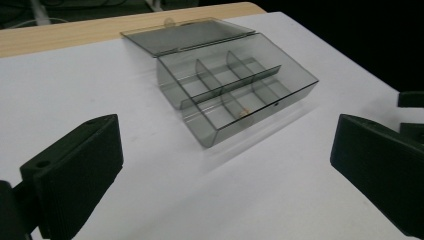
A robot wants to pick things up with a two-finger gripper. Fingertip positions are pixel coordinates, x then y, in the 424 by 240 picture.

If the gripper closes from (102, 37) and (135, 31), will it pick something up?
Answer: No

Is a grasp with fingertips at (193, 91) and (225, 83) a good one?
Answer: Yes

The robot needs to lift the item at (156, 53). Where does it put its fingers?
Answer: [[147, 95], [183, 83]]

